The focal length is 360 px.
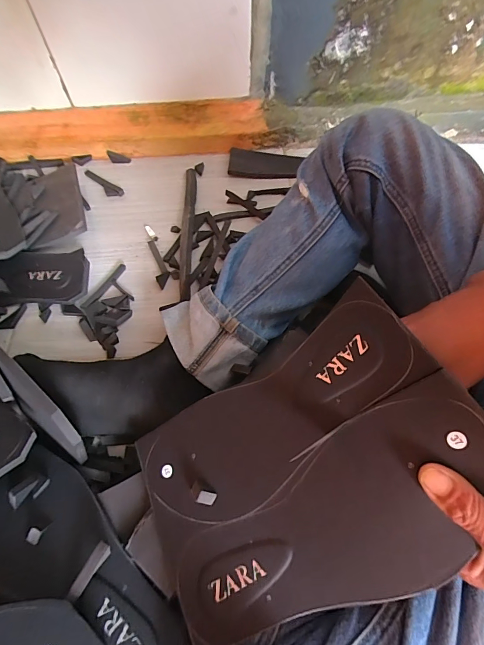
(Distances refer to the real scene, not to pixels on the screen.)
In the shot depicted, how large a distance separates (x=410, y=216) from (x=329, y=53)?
380 millimetres

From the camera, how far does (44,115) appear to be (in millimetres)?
625

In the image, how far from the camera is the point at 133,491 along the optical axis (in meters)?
0.34

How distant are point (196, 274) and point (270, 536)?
351mm

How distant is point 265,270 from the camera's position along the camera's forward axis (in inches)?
15.73

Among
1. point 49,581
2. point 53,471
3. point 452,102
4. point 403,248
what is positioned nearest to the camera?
point 49,581

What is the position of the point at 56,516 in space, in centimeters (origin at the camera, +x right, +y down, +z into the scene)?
(-16.2, 16.9, 31.5)

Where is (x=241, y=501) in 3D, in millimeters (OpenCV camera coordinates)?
(0, 140, 283)

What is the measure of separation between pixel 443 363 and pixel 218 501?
0.21 m

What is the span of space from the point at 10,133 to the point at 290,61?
0.50 m

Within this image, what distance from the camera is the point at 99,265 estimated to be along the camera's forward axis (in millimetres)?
528

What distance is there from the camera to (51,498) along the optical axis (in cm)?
32.4

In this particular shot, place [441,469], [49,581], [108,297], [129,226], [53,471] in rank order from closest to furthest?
[441,469], [49,581], [53,471], [108,297], [129,226]

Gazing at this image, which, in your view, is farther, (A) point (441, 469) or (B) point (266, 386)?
(B) point (266, 386)

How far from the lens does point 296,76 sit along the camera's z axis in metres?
0.61

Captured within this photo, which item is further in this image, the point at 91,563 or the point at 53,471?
the point at 53,471

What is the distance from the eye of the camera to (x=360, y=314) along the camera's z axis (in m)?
0.27

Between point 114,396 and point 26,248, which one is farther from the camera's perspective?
point 26,248

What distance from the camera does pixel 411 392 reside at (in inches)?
9.36

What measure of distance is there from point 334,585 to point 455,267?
296 millimetres

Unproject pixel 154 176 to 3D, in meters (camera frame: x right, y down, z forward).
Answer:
(-0.154, -0.256, 0.634)

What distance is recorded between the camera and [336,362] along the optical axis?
0.27m

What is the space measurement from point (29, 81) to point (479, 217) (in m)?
0.67
